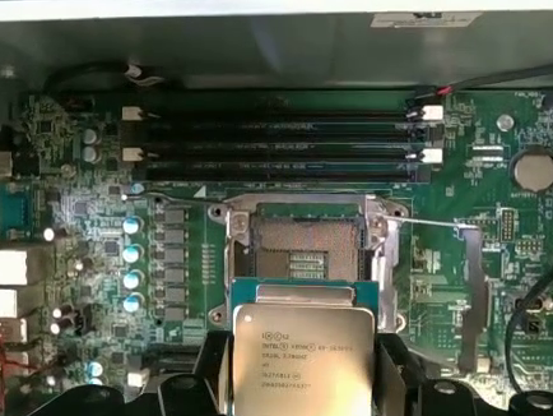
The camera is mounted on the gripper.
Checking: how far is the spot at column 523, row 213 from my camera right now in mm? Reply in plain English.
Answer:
I'd estimate 257 millimetres.
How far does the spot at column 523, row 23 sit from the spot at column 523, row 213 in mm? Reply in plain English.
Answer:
Approximately 129 millimetres.
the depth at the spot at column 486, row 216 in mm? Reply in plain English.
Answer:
258 millimetres, roughly.
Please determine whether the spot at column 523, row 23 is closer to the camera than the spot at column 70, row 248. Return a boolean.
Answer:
true
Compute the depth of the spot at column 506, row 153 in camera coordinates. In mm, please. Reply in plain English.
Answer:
Depth: 256 millimetres.
